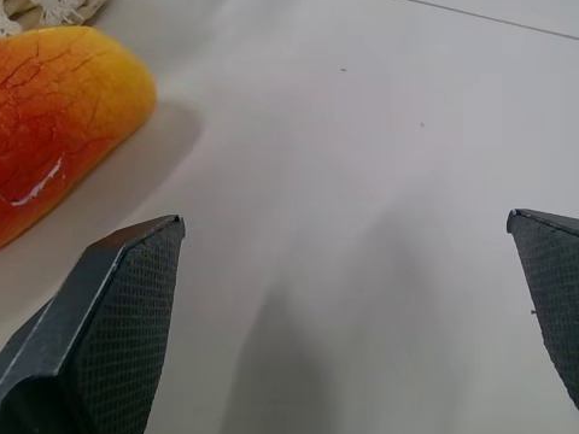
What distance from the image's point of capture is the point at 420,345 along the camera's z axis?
0.400 feet

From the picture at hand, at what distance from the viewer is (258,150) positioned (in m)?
0.171

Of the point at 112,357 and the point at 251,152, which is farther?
the point at 251,152

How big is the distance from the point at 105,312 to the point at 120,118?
0.374ft

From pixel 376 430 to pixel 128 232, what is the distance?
2.79 inches

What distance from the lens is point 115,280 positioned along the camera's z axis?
69 mm

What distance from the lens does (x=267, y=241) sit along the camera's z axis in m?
0.144

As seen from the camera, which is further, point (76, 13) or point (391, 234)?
point (76, 13)

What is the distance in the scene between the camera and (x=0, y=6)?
0.194 m

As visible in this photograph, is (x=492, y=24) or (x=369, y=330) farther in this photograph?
(x=492, y=24)

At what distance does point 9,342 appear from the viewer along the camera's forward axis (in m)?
0.062

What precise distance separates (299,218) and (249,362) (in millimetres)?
49

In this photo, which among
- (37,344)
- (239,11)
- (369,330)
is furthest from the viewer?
(239,11)

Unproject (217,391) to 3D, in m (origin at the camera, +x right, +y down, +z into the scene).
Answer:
(-0.017, 0.041, 0.114)

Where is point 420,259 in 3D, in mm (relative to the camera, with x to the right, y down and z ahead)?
(38, 12, 138)

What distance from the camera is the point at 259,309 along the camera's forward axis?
12.9 centimetres

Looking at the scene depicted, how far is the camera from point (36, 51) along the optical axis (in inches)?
5.76

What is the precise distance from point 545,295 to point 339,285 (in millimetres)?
58

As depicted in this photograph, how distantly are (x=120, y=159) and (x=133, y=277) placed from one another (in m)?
0.105

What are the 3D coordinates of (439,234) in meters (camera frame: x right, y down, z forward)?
(0.045, 0.005, 0.143)

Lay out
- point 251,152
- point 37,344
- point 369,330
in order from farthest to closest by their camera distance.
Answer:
point 251,152
point 369,330
point 37,344

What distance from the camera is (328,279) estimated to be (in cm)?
13.5

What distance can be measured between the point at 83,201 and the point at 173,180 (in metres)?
0.029
